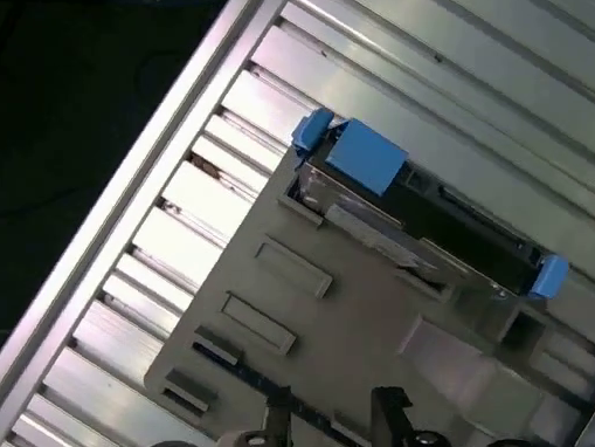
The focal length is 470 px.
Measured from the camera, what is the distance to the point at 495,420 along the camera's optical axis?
7.38 inches

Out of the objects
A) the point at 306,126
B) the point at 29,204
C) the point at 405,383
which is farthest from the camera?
the point at 29,204

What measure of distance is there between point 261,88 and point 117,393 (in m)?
0.244

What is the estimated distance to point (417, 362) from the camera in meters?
0.322

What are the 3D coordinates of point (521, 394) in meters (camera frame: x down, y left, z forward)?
(0.070, -0.092, 0.187)

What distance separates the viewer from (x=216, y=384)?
1.059ft

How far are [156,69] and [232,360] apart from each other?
104.1 cm

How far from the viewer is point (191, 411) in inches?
11.83

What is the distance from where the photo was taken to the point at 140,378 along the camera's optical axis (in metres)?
0.332

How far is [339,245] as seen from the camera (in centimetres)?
32.6

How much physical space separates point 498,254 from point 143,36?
120.0cm

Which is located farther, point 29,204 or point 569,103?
point 29,204

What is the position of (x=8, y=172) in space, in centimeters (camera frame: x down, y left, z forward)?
(-12.7, 72.1, 115.9)

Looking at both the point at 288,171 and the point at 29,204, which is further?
the point at 29,204

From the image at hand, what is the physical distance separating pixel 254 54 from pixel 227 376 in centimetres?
23.2

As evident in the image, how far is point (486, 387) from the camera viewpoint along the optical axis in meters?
0.188

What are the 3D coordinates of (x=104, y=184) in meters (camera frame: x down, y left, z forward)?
(-0.098, 0.480, 1.159)

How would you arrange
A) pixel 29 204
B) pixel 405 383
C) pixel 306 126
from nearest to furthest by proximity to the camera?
pixel 306 126
pixel 405 383
pixel 29 204

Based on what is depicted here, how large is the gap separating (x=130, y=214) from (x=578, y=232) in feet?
1.071

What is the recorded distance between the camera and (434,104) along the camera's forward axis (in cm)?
34.1

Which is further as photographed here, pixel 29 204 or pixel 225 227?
pixel 29 204

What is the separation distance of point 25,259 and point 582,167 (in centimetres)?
121.3

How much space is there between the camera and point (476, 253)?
0.181 meters
